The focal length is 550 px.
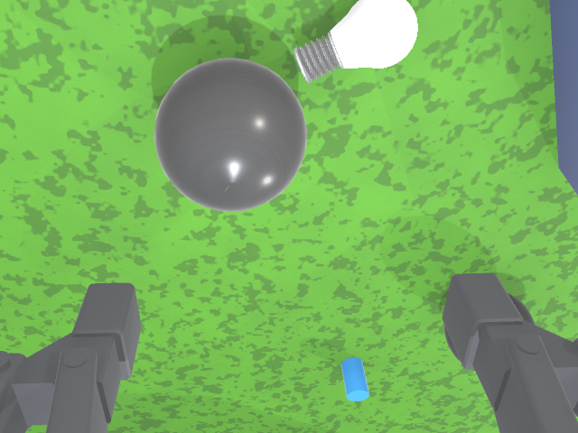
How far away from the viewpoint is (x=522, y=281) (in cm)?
39.2

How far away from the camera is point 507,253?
36.9cm

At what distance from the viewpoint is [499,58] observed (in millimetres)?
267

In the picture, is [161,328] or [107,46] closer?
[107,46]

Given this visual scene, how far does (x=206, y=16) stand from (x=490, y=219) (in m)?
0.211

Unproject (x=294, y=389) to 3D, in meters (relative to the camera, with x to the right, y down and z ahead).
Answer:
(0.005, 0.147, 0.471)

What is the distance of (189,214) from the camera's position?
319mm

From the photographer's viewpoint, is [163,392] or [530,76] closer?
[530,76]

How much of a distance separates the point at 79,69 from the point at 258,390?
31.4cm

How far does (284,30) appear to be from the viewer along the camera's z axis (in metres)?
0.247

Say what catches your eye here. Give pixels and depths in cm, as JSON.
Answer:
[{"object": "ball", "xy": [230, 134], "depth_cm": 21.0}, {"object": "cap", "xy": [355, 380], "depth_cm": 42.9}, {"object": "bulb", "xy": [362, 39], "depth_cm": 22.5}]

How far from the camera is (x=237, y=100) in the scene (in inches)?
8.34

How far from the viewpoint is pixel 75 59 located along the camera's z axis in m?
0.247

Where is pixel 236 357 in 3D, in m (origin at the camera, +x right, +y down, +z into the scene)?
(-0.041, 0.110, 0.430)

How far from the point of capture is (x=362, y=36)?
22.4cm

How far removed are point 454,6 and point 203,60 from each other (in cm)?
11.4

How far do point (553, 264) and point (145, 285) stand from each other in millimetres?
272

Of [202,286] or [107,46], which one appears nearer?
[107,46]
